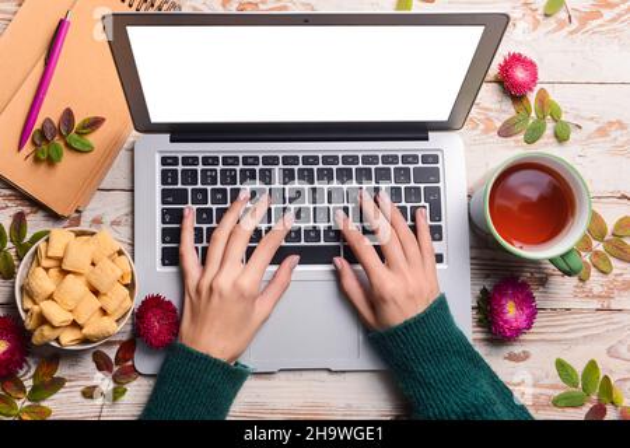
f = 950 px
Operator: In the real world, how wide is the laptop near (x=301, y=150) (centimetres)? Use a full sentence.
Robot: In reality, the laptop near (x=301, y=150) is 31.7 cm wide.
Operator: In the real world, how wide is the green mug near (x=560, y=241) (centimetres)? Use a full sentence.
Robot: In reality, the green mug near (x=560, y=241) is 9.9 cm wide.
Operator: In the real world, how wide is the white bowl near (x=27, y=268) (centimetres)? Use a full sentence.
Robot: In reality, the white bowl near (x=27, y=268) is 11.6 cm wide.
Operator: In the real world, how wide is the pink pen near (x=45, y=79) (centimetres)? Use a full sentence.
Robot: In reality, the pink pen near (x=45, y=79) is 0.9 cm wide.
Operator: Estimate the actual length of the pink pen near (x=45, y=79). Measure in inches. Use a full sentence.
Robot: Physically, the pink pen near (x=45, y=79) is about 5.8 in in length.
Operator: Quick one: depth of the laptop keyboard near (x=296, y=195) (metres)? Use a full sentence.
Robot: Looking through the camera, the laptop keyboard near (x=296, y=195) is about 0.929 m away.
